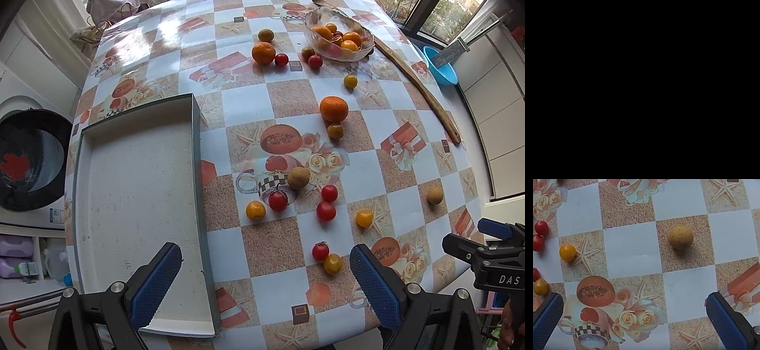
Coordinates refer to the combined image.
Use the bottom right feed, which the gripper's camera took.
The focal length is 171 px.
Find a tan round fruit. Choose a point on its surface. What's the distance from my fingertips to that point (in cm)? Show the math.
Where the fingertips would meet: pixel (635, 292), depth ≈ 12.9 cm
Tan round fruit: pixel (680, 237), depth ≈ 17.5 cm
Ahead = object depth - fingertip depth = 17.5 - 12.9 = 4.6 cm
Right of the fingertips ≈ 4.7 cm
Down from the fingertips ≈ -4.4 cm
Total distance = √(ahead² + right² + down²) = √(4.6² + 4.7² + (-4.4)²) = 7.9 cm
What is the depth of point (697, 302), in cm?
19.0
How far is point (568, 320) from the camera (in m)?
0.209
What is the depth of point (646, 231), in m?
0.204
